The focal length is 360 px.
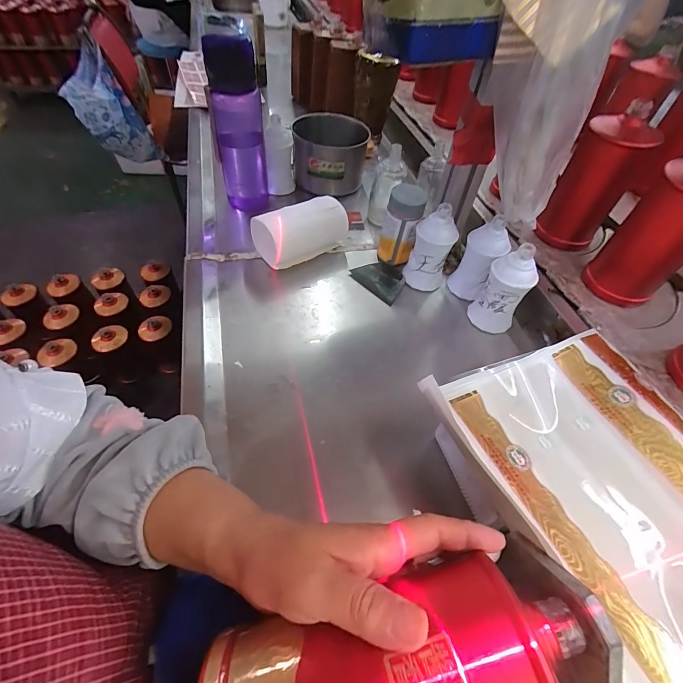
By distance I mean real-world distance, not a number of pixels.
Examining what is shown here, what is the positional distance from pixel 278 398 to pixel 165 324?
2.345 ft

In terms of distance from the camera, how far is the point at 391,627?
164mm

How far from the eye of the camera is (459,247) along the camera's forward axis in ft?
1.849

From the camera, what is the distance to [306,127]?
667 millimetres

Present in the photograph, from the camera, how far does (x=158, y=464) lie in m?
0.245

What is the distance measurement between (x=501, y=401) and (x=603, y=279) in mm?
296

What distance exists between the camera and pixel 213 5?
4.232 feet

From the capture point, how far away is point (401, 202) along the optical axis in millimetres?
483

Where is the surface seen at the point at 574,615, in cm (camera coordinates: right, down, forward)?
(12.6, 14.9, 19.5)

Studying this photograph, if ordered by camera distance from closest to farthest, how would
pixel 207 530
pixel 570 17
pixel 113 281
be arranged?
pixel 207 530
pixel 570 17
pixel 113 281

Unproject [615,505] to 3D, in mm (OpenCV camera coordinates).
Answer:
(234, 140, 306)

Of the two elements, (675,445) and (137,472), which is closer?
(137,472)

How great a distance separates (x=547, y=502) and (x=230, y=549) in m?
0.249

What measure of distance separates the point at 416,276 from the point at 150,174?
1823 mm

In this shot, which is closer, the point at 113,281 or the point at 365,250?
the point at 365,250

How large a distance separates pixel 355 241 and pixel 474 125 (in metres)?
0.232

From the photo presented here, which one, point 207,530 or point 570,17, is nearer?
point 207,530

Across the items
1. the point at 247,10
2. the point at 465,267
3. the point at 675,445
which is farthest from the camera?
the point at 247,10

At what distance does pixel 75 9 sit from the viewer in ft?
6.150

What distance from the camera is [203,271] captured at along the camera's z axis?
0.508 meters

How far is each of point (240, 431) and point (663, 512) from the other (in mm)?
383

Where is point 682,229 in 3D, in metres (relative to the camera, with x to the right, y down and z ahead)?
(0.394, -0.129, 0.414)

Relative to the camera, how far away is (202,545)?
218mm
